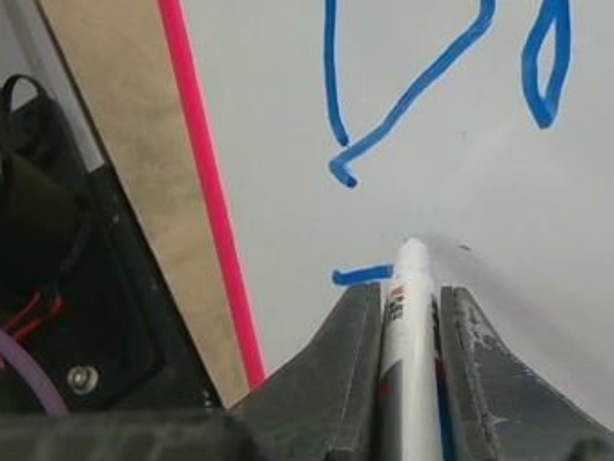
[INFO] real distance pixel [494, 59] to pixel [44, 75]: 15.6 in
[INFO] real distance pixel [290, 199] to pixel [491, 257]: 2.1 in
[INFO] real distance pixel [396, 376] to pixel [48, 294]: 12.9 in
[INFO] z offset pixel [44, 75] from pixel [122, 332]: 4.6 in
